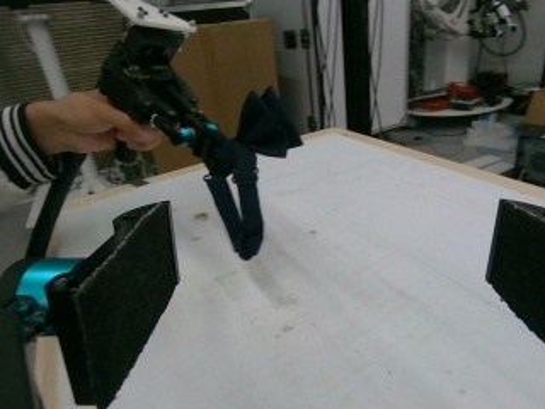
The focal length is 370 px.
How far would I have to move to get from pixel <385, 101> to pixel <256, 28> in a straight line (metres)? 1.030 m.
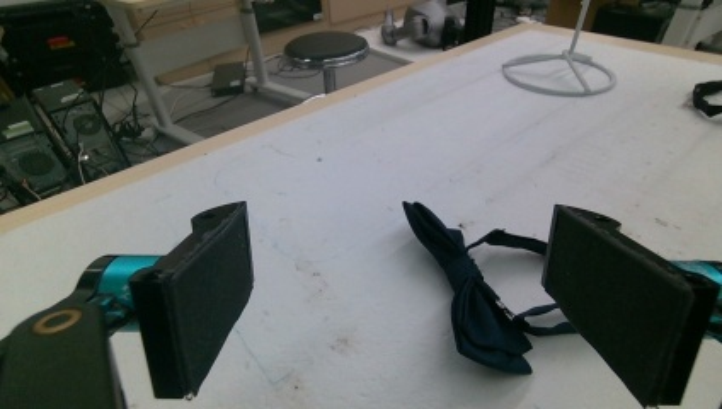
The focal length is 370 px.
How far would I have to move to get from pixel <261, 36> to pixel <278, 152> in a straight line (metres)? 2.555 m.
